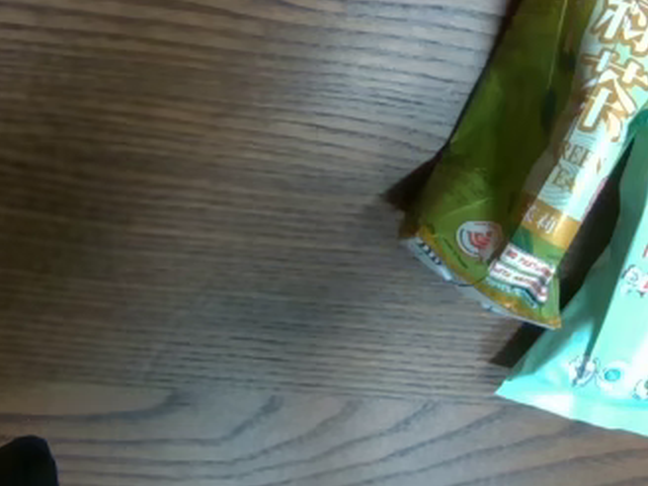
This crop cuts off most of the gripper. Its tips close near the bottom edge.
Along the gripper's pointing direction, how far is the fingertip plane from the pale teal plastic packet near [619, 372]?
a) 5.2cm
b) 17.9cm
c) 11.8cm
d) 7.8cm
c
Looking at the image, how far left or right of the fingertips is the pale teal plastic packet?
a) right: 8.7cm
b) left: 8.7cm
a
